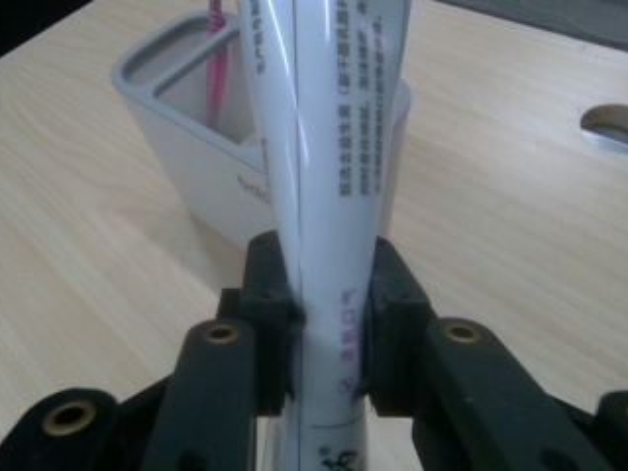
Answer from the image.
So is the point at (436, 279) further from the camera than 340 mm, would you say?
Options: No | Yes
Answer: No
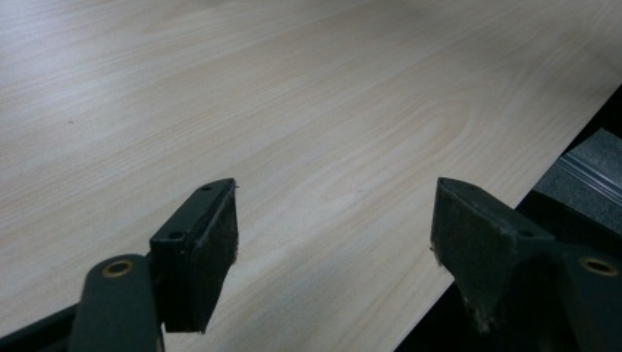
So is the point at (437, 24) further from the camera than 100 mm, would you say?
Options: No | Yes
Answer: Yes
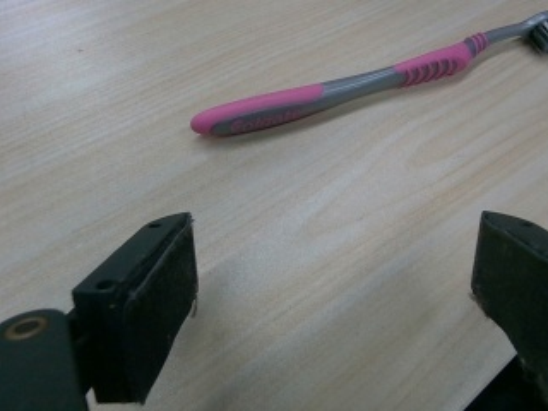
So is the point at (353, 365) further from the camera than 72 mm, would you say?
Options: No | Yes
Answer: Yes
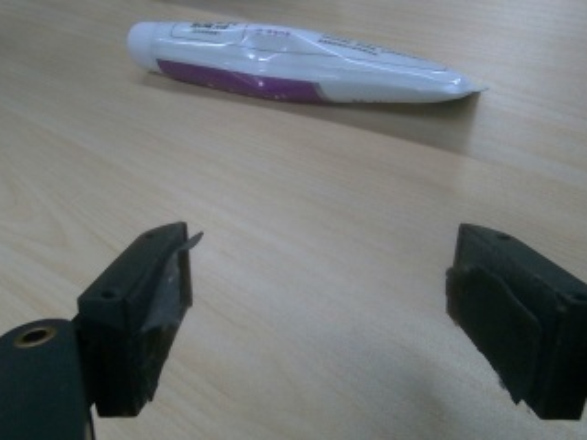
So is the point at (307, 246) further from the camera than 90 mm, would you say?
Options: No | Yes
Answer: Yes
